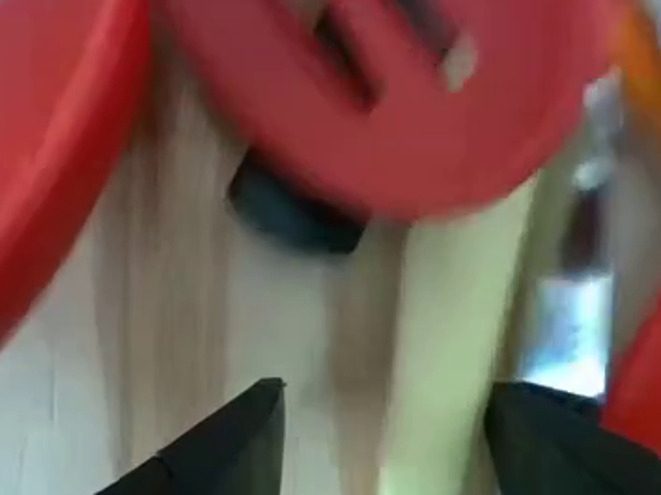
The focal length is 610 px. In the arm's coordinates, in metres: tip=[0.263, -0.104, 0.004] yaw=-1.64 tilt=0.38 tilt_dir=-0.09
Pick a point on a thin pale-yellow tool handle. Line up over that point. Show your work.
Thin pale-yellow tool handle: at (437, 363)
Where the gripper would land: (389, 407)
Offset right in the picture ≈ 0.007 m
Offset up in the picture ≈ 0.008 m
Picture right, in the arm's axes = (cos(yaw), sin(yaw)) = (cos(-1.64), sin(-1.64)) = (-0.069, -0.998)
Picture up, in the arm's axes = (-sin(yaw), cos(yaw)) = (0.998, -0.069)
Move = offset right * picture right + offset up * picture up = 0.007 * (-0.069, -0.998) + 0.008 * (0.998, -0.069) = (0.008, -0.008) m
New position = tip + move = (0.263, -0.104) + (0.008, -0.008) = (0.271, -0.112) m
Distance to move = sqrt(0.008^2 + (-0.008)^2) = 0.011 m
Lined up before the move (within 0.02 m)? 0.011 < 0.02, so yes
